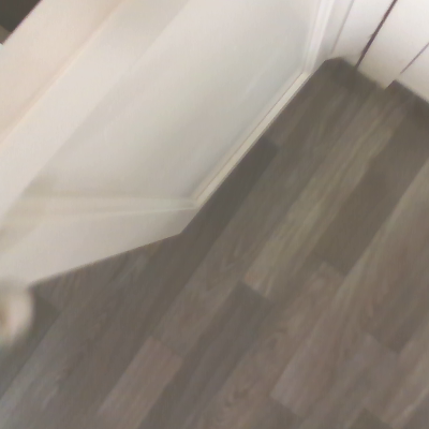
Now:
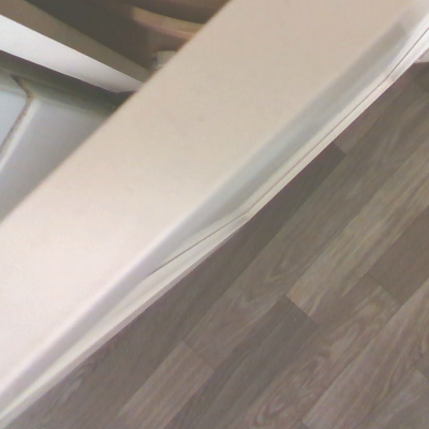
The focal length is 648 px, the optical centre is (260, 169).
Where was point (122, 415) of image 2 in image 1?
[102, 414]
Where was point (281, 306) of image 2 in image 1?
[238, 291]
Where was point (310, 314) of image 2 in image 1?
[265, 295]
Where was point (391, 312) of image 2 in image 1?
[338, 284]
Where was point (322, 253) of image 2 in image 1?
[270, 238]
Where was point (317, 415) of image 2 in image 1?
[283, 388]
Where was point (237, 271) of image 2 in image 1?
[195, 265]
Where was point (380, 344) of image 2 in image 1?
[331, 314]
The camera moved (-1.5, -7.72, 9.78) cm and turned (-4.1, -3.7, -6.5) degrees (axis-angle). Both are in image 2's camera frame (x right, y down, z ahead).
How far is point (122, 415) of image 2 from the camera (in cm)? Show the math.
Same point in image 1: (102, 414)
Lens distortion: small
Corrected for the turn = (102, 414) rotated by (4.1, 3.7, 6.5) degrees = (126, 343)
Disparity in y = 343 - 415 = -72 px
Pixels from centre = 343 - 169 = 174 px
Depth = (focal length * move down - pixels from centre * move ahead) / disparity = (648 * (-7.72) - 174 * 9.78) / (-72) = (-5002.56 - 1701.72) / (-72) = -6704.28 / (-72) = 93.1 cm
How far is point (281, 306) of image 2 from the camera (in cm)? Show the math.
Same point in image 1: (238, 291)
Lens distortion: small
Corrected for the turn = (238, 291) rotated by (4.1, 3.7, 6.5) degrees = (269, 243)
Disparity in y = 243 - 306 = -63 px
Pixels from centre = 243 - 169 = 74 px
Depth = (focal length * move down - pixels from centre * move ahead) / disparity = (648 * (-7.72) - 74 * 9.78) / (-63) = (-5002.56 - 723.72) / (-63) = -5726.28 / (-63) = 90.9 cm
